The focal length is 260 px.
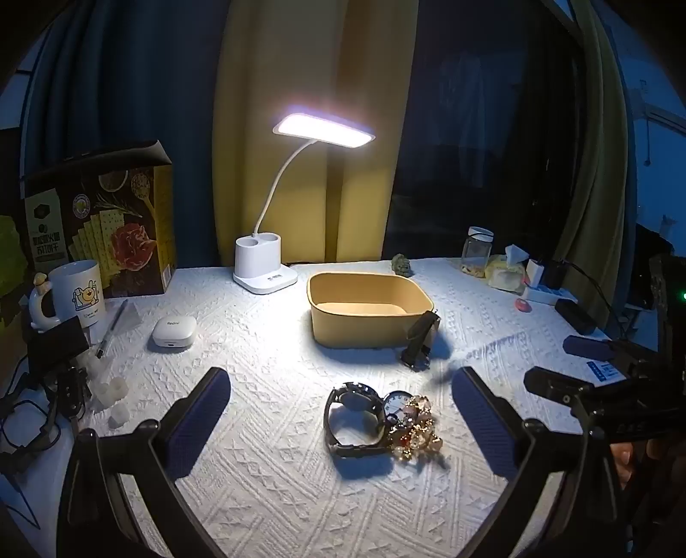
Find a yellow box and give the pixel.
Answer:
(368, 314)

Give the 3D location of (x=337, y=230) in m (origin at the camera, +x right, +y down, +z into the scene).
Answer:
(-0.004, -0.138, 0.570)

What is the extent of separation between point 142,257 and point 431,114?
0.962m

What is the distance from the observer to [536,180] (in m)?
0.848

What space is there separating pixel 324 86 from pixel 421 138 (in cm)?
54.0

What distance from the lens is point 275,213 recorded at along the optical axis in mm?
488

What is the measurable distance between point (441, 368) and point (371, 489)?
188mm

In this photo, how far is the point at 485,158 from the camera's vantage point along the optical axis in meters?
0.949

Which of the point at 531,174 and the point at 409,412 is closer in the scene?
the point at 409,412

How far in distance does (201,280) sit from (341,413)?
352mm

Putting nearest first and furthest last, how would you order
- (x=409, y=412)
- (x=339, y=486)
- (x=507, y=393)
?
(x=339, y=486)
(x=409, y=412)
(x=507, y=393)

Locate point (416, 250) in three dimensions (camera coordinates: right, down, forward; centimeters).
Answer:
(25.0, -13.7, 82.1)

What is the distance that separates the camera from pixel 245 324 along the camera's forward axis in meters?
0.349

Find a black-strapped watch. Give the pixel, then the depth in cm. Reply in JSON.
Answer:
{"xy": [418, 339], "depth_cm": 30.0}

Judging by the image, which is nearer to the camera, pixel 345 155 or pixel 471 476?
pixel 471 476

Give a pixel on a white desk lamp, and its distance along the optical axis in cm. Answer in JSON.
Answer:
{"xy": [265, 269], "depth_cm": 46.4}

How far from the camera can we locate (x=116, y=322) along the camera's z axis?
11.20 inches

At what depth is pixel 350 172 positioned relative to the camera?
1.608 feet

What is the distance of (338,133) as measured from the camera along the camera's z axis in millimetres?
297

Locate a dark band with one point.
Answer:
[350, 418]

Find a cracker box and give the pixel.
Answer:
(102, 223)

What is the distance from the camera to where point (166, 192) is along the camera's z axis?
362 mm
